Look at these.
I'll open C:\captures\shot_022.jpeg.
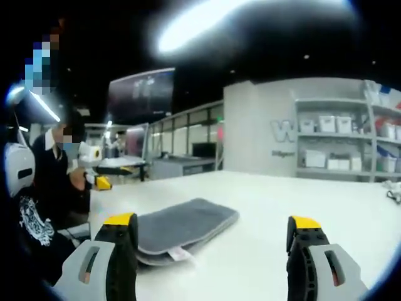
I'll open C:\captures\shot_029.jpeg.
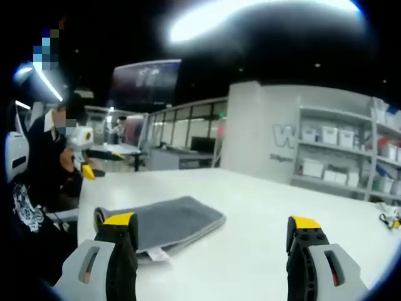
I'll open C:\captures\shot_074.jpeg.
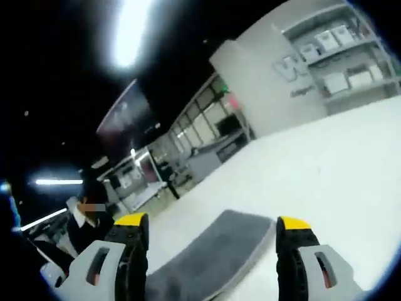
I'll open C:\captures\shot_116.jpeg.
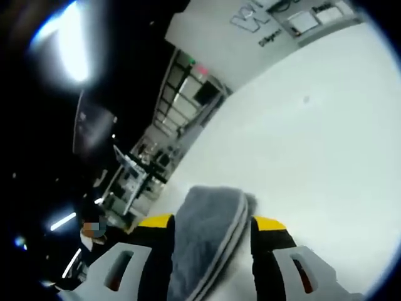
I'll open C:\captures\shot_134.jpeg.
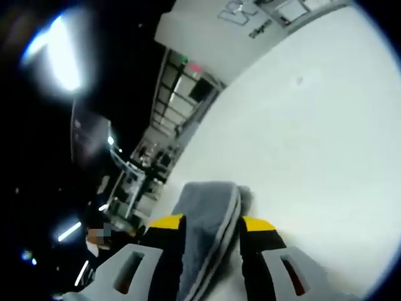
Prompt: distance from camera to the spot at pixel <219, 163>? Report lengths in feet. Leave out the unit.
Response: 0.9

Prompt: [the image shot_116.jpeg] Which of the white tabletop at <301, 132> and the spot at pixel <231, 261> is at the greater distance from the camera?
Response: white tabletop at <301, 132>

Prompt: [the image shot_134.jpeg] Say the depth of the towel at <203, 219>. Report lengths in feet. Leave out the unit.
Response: 0.5

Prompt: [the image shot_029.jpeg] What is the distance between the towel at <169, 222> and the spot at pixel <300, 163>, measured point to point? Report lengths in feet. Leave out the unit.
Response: 8.6

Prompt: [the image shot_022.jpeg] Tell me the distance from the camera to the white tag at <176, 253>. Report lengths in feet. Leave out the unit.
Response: 0.6

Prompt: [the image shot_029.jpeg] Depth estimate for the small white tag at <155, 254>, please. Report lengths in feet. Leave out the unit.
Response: 0.5

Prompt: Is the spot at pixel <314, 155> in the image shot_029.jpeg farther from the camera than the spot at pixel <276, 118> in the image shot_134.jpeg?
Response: yes

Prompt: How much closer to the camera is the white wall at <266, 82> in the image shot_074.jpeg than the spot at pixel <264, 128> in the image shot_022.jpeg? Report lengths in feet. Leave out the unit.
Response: 1.8

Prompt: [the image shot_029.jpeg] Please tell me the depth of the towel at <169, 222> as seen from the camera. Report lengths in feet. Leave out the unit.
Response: 0.9

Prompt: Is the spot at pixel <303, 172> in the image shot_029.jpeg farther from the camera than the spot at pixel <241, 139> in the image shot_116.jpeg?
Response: yes

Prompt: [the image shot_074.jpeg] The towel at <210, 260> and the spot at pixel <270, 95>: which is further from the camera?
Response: spot at pixel <270, 95>

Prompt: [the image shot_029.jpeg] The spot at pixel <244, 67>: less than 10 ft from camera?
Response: yes

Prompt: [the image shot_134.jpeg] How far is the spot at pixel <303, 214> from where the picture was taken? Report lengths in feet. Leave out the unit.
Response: 0.3

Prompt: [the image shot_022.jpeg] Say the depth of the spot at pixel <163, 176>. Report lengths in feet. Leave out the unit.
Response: 8.6

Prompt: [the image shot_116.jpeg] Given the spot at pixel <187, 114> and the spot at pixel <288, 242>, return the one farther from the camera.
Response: spot at pixel <187, 114>

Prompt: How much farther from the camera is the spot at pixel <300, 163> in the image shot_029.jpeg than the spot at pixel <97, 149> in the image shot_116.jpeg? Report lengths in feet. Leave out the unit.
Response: 4.9

